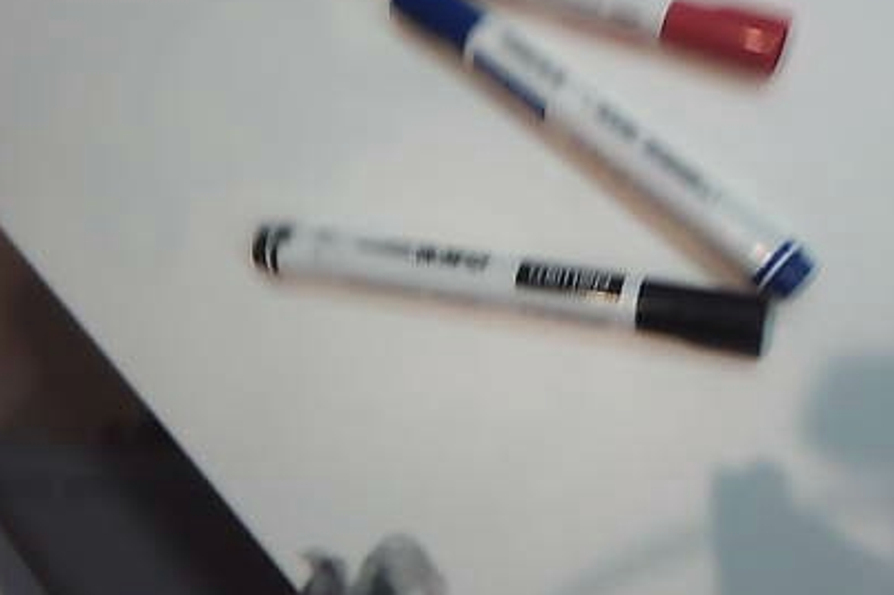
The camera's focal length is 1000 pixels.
If a detector's box for the red-capped marker at (731, 29) landed squarely on the blue-capped marker at (490, 45), is the box displaced to the left or right of where it belongs? Return JSON.
=> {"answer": "left"}
In standard image pixel coordinates, would the check x(the red-capped marker at (731, 29)) < x(the blue-capped marker at (490, 45)) pass? Return JSON.
=> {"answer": "no"}
